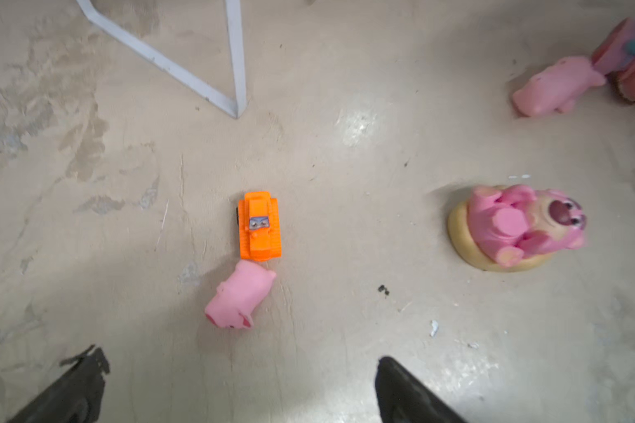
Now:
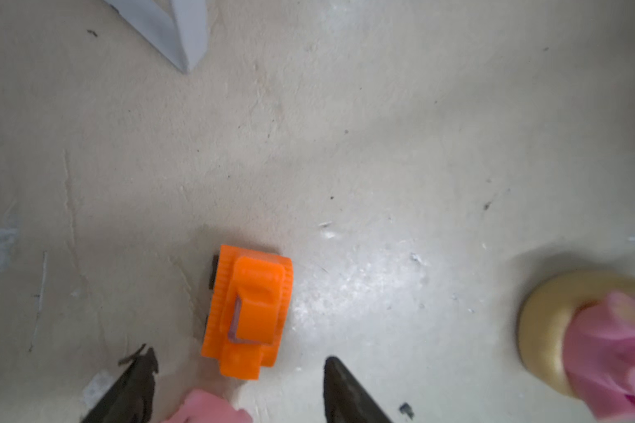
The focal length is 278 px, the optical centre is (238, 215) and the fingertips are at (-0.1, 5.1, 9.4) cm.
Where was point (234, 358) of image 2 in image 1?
[254, 237]
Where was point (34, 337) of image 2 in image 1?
[158, 242]
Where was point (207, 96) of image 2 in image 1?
[247, 127]
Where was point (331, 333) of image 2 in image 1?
[322, 238]
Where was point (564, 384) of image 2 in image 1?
[477, 252]
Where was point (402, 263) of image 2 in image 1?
[360, 197]
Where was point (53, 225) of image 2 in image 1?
[173, 187]
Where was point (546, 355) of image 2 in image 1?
[462, 236]
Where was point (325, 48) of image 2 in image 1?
[301, 103]
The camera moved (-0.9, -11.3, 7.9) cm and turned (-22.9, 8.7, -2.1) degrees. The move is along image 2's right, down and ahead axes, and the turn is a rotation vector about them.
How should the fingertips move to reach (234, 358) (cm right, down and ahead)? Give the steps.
Match in image 1: (254, 237)
Lens distortion: small
Without the rotation = (254, 237) rotated by (22.9, -8.7, 2.1) degrees = (212, 122)
Parallax in y = 122 - 358 = -236 px
Pixels from centre = 122 - 215 = -93 px
Depth = (focal length × move down - pixels from centre × move ahead) / parallax = (278 × (-11.3) - (-93) × 7.9) / (-236) = (-3141.4 - (-734.7)) / (-236) = -2406.7 / (-236) = 10.2 cm
Right of the camera ≈ -0.2 cm
Down from the camera ≈ 4.9 cm
From the fingertips = (right, down, depth) - fingertips = (-0.2, 4.9, 10.2) - (-0.1, 5.1, 9.4) = (-0.1, -0.2, 0.8) cm
Would the fingertips close on that exact spot? maybe
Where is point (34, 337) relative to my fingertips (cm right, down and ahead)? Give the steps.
Match in image 1: (158, 242)
Lens distortion: small
Without the rotation = (158, 242) rotated by (22.9, -8.7, 2.1) degrees = (105, 122)
Parallax in y = 122 - 337 = -215 px
Pixels from centre = 122 - 215 = -93 px
Depth = (focal length × move down - pixels from centre × move ahead) / parallax = (278 × (-11.3) - (-93) × 7.9) / (-215) = (-3141.4 - (-734.7)) / (-215) = -2406.7 / (-215) = 11.2 cm
Right of the camera ≈ -8.2 cm
Down from the camera ≈ 4.6 cm
From the fingertips = (right, down, depth) - fingertips = (-8.2, 4.6, 11.2) - (-0.1, 5.1, 9.4) = (-8.1, -0.5, 1.8) cm
Would the fingertips close on that exact spot? no
